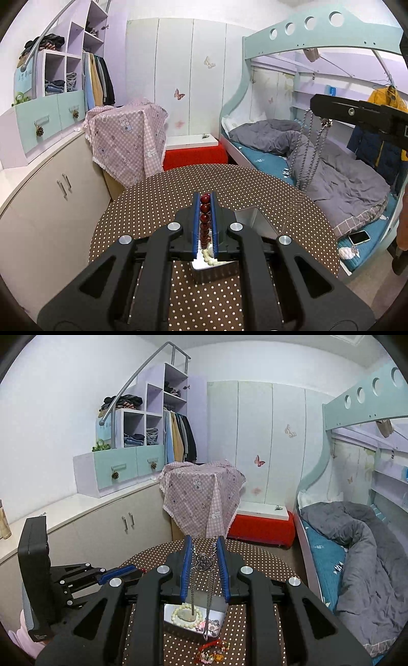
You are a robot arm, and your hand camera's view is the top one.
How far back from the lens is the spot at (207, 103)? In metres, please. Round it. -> 1.76m
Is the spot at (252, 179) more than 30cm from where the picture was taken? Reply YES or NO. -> YES
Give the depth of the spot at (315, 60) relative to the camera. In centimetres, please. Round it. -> 135cm
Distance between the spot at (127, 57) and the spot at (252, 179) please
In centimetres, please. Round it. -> 172cm
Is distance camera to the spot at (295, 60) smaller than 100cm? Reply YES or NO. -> NO
